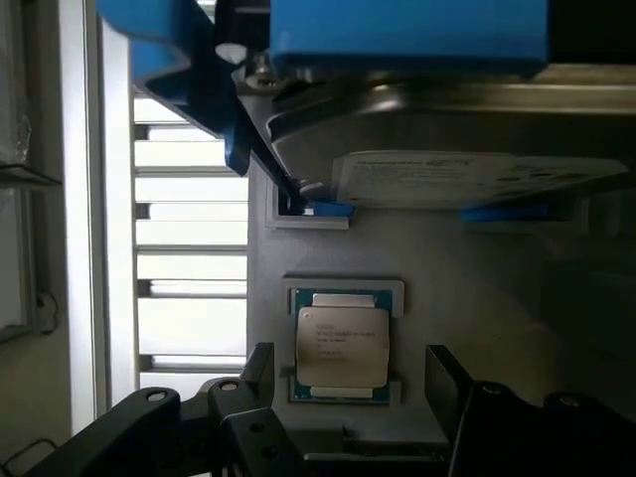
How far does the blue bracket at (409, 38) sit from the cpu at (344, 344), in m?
about 0.159 m
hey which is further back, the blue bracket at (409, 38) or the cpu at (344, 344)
the cpu
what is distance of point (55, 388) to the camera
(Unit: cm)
about 105.6 cm
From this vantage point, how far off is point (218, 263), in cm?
about 20.1 cm
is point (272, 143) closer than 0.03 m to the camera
no
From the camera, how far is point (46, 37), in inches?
about 38.9 in
